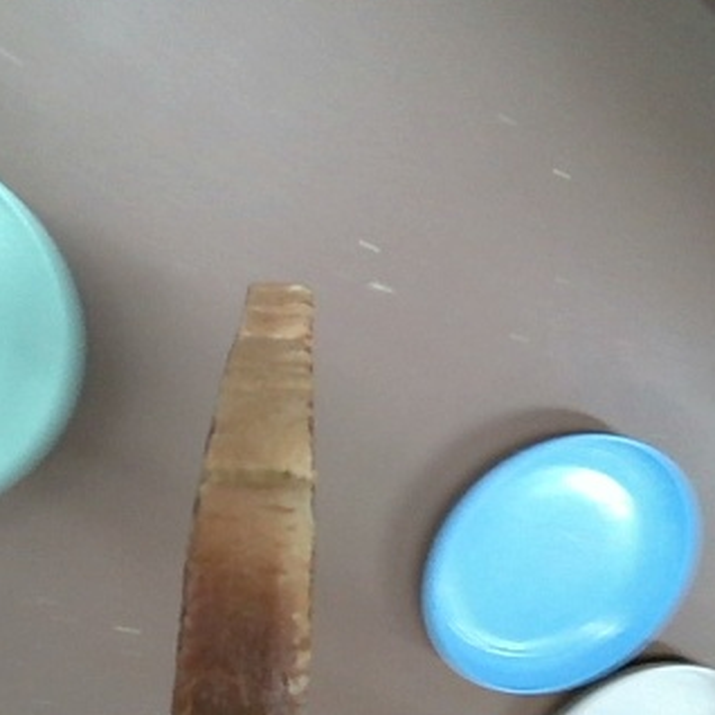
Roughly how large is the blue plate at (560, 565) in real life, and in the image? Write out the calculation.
Physical size: about 20.0 cm
Opposite edges: (455, 669), (667, 458)
Size in the image = sqrt((667 - 455)^2 + (669 - 458)^2) = 299 px
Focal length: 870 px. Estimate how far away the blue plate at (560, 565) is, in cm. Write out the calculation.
Distance = focal length * physical size / size in the image = 870 * 20.0 / 299 = 58.2 cm
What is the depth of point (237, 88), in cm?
44.0
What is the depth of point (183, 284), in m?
0.47
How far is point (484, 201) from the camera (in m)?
0.50
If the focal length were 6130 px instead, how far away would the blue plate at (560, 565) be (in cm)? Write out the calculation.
Distance = focal length * physical size / size in the image = 6130 * 20.0 / 299 = 410.0 cm
